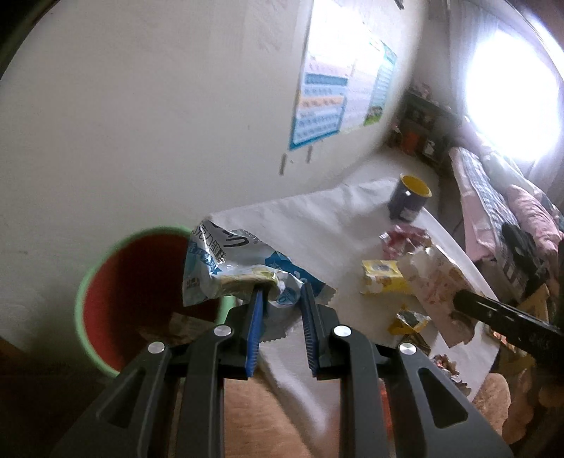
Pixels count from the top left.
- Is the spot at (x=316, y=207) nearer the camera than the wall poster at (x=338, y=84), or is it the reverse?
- The spot at (x=316, y=207)
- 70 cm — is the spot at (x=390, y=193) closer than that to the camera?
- Yes
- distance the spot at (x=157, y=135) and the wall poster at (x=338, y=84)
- 71.9 cm
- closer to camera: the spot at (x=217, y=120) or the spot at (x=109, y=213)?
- The spot at (x=109, y=213)
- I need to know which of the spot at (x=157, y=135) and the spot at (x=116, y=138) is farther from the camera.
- The spot at (x=157, y=135)
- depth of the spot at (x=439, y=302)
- 14.5 cm
